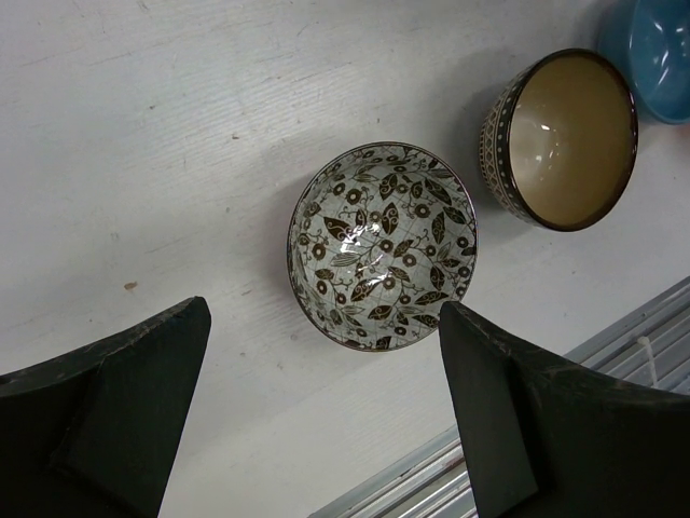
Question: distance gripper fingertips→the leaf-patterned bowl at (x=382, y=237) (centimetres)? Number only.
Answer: 14.2

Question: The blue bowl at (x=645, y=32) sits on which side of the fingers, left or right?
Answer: right

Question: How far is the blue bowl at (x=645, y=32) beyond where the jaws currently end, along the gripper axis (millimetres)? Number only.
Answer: 281

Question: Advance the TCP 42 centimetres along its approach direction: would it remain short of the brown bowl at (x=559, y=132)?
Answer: No

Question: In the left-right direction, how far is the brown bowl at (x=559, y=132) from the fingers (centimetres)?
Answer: right by 16.8

